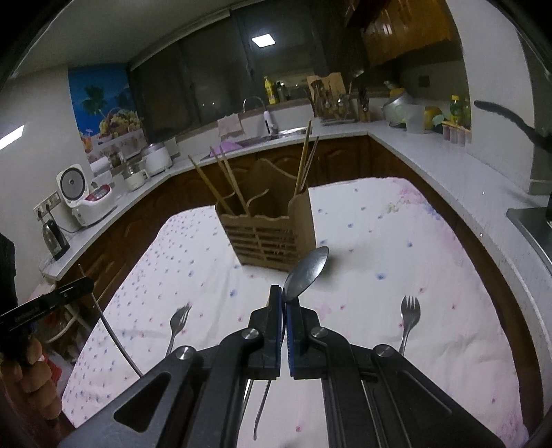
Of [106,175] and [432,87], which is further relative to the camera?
[106,175]

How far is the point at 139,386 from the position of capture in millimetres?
44

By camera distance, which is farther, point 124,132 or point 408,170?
point 124,132

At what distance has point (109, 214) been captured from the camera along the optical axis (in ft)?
3.302

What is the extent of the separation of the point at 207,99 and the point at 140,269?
1914 mm

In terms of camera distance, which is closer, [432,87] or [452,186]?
[452,186]

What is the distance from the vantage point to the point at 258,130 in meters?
1.671

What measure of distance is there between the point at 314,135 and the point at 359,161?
32.4cm

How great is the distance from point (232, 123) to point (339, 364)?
1946mm

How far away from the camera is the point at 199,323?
12.44 inches

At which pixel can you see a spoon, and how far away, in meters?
(305, 272), 0.106 meters

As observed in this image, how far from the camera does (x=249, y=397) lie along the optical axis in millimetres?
202

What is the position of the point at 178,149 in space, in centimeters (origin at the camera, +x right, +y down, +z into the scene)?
(-103.1, -88.5, 184.8)

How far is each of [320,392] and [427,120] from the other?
4.290 ft

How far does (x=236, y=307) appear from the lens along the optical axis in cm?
33.0

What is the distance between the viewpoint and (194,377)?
58 mm

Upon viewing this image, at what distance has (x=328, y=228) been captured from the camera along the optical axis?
1.474ft

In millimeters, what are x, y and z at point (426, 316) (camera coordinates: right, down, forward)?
(200, 109, 225)
